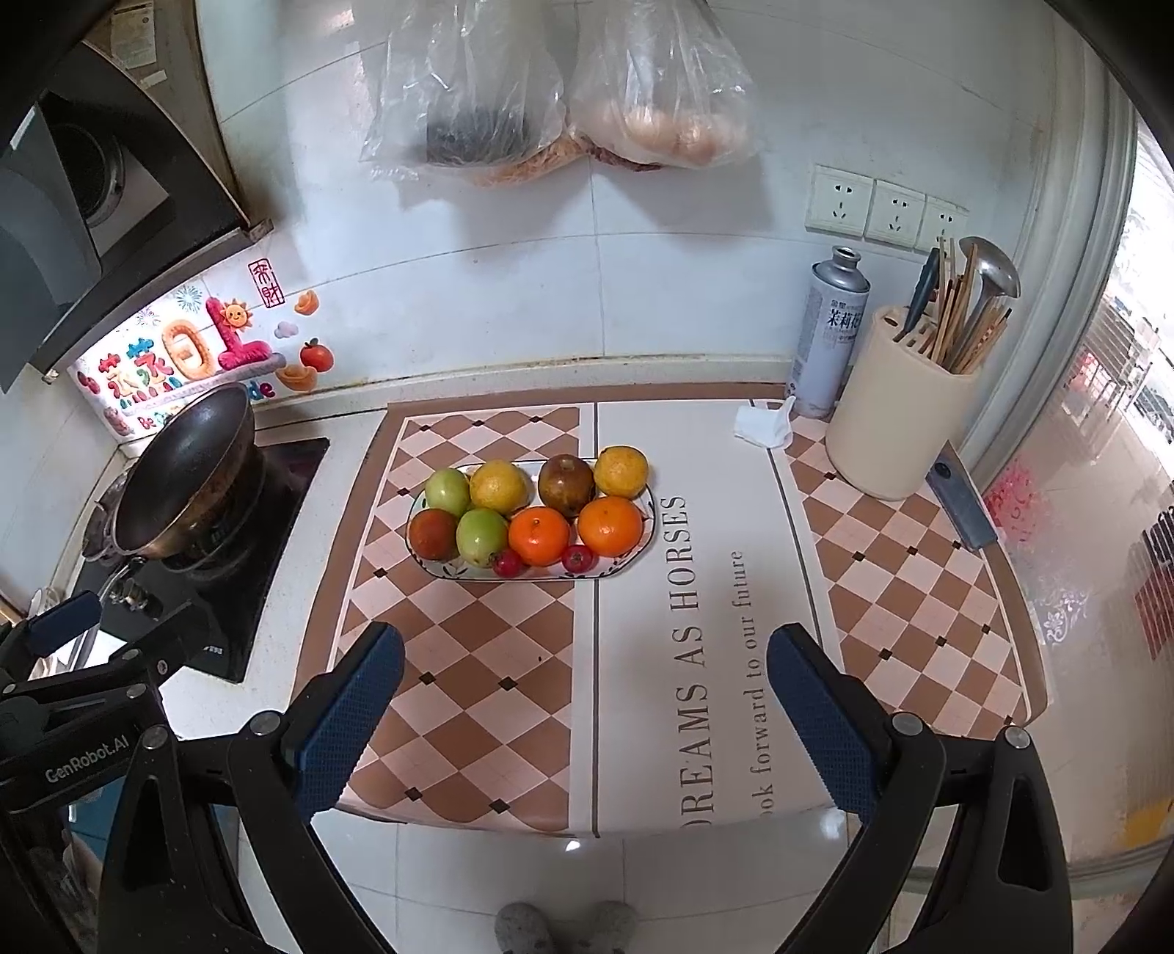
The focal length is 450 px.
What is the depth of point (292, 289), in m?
0.508
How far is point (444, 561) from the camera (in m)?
0.481
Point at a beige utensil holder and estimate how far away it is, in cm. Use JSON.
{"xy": [902, 405], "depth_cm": 39.8}
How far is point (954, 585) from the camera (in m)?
0.411
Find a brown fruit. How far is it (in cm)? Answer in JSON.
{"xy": [564, 478], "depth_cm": 47.6}
